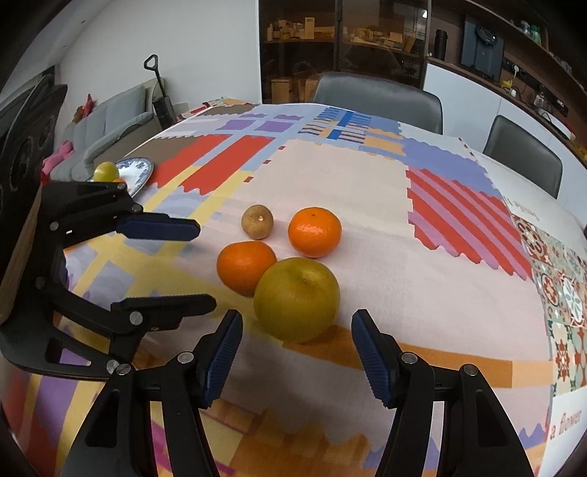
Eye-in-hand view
### I want to know how far the large yellow-green fruit at (296, 297) is from the camera. Use inches. Roughly is fine.
About 4in

### What's the range from the camera to the point at (357, 205) (inches)? Roughly is fine.
About 9in

### Checking: how far is the large yellow-green fruit at (296, 297) from the point at (357, 205) (inches)? Roughly is fine.
About 6in

### How far does the point at (422, 269) lie from the point of view of this shot (inches)? Roughly is fine.
About 7in

### Is the point at (478, 229) or the point at (365, 321) the nearer one?
The point at (365, 321)

